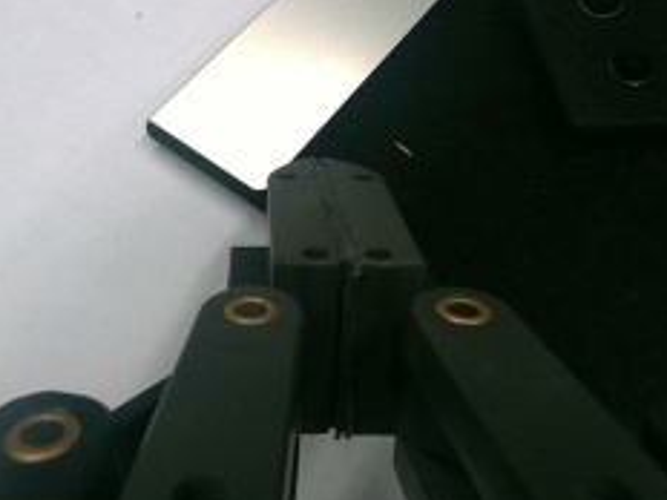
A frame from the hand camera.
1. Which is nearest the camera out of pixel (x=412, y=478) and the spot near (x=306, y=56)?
pixel (x=412, y=478)
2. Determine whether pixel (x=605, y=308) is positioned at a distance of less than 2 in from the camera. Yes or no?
No.
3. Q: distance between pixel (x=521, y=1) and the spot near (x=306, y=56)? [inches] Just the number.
1.8
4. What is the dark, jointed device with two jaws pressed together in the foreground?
A robotic gripper
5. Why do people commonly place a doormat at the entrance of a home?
A doormat allows people to wipe dirt and moisture from their shoes before they enter.
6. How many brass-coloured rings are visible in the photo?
Three
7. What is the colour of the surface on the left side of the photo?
White or pale grey
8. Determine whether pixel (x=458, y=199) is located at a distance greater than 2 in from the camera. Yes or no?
Yes.
